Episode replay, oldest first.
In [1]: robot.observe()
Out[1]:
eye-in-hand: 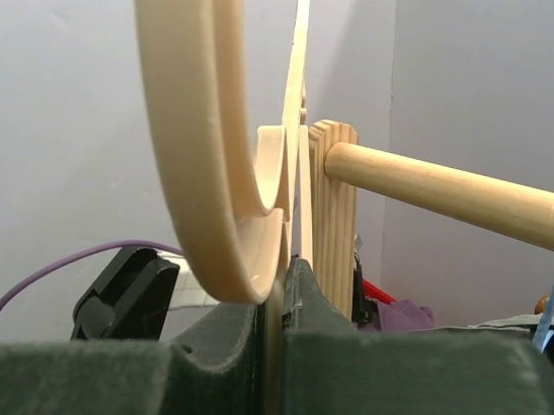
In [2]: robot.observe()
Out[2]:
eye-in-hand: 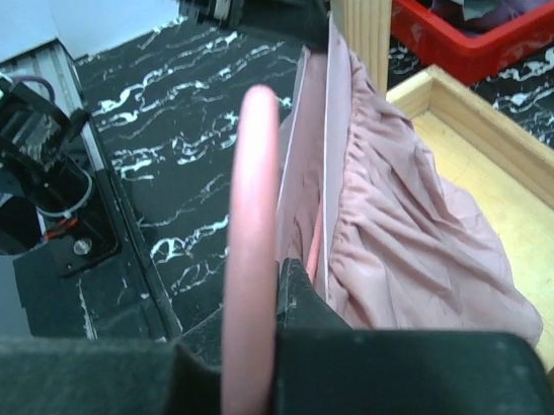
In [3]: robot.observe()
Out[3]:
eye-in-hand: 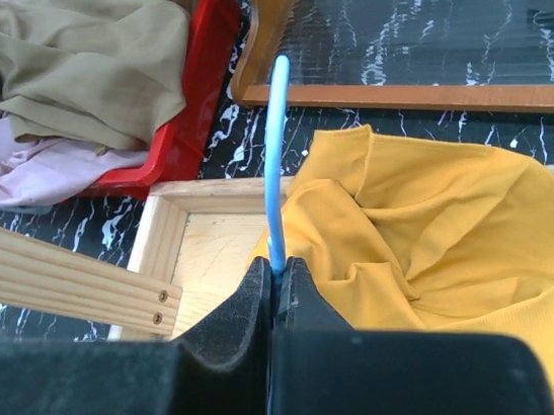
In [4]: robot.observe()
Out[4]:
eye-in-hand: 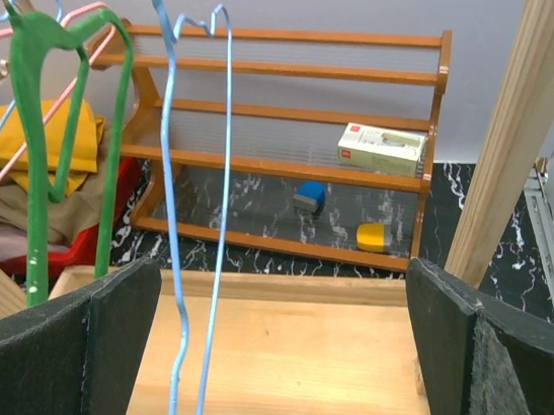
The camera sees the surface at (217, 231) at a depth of 0.747 metres.
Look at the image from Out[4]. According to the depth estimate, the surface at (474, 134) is 0.770 metres from the camera.
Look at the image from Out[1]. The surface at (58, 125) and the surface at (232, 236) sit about 0.704 metres from each other.
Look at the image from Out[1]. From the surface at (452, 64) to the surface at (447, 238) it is 0.348 metres.
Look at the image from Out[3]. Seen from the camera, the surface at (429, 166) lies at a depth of 0.292 metres.
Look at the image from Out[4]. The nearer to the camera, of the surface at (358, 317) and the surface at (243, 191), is the surface at (358, 317).
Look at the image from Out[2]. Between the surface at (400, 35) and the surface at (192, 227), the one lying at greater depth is the surface at (400, 35).
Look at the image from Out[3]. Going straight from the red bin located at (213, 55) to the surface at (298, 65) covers 0.099 metres.
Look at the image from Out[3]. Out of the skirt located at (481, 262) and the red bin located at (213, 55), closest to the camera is the skirt.
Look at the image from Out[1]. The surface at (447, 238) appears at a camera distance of 0.900 metres.
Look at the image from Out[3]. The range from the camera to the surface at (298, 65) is 0.485 metres.
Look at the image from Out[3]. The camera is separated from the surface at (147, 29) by 0.453 metres.
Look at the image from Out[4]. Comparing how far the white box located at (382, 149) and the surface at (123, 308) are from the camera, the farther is the white box located at (382, 149).
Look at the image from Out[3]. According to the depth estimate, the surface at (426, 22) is 0.425 metres from the camera.
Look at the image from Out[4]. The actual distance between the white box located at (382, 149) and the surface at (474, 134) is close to 0.288 metres.
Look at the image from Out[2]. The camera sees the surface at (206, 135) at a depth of 0.547 metres.
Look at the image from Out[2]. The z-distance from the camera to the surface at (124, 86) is 0.624 metres.
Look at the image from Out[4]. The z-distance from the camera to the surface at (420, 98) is 0.683 metres.
